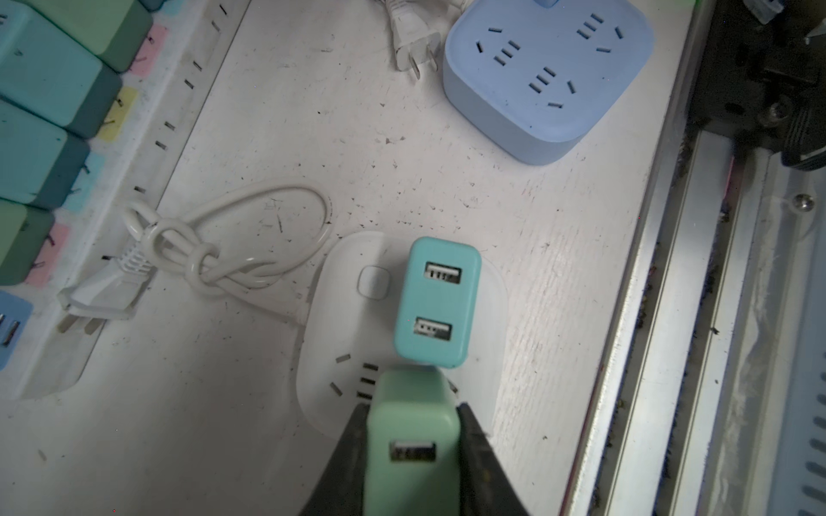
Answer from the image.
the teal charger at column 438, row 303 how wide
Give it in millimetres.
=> 25 millimetres.
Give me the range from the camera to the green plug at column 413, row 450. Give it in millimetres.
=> 77 millimetres.
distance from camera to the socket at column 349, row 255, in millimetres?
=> 149 millimetres.
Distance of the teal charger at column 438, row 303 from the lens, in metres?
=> 0.098 metres.
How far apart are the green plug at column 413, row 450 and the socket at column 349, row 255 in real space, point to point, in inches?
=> 3.7 inches.
